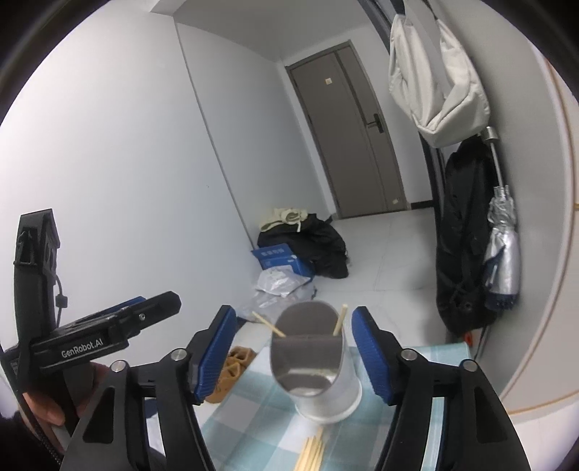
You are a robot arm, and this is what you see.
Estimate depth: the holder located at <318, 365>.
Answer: ~280 mm
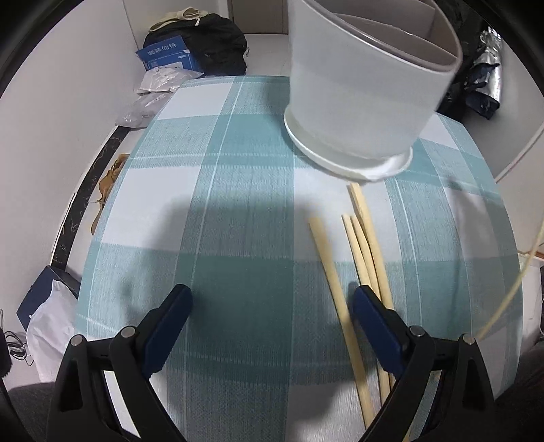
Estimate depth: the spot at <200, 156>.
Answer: ~157 mm
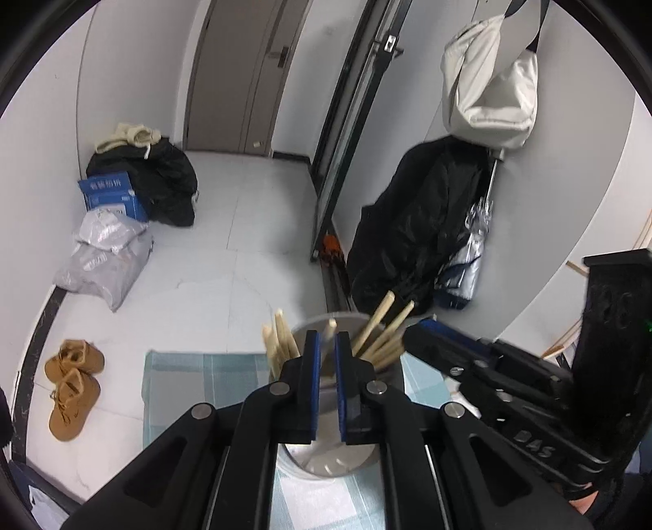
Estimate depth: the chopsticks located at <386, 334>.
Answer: ~188 mm
